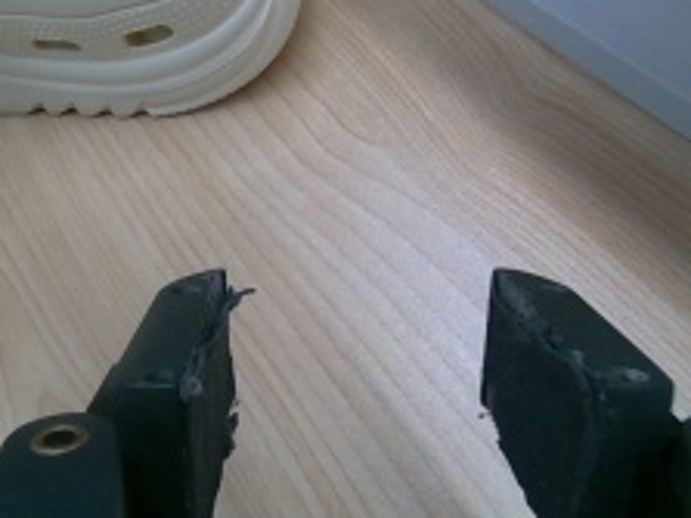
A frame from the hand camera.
(1) What distance separates point (48, 122) from the camera?
Solution: 25.9cm
(2) Please report the distance between the lens and point (453, 293).
Solution: 19.0cm
(3) What's the camera's distance to point (221, 35)?
Solution: 22.5cm
(4) Point (100, 75) and point (181, 429): which one is nearer to the camera?
Solution: Point (181, 429)
(5) Estimate the distance from the camera to point (230, 479).
Solution: 17.5cm
(6) What distance is there between point (181, 429) and point (611, 1)?
Solution: 20.7cm
(7) How far off is point (611, 1) from whoever took this picture?
Solution: 22.1cm
(8) how far away is point (48, 122) from point (100, 75)
Solution: 3.9cm
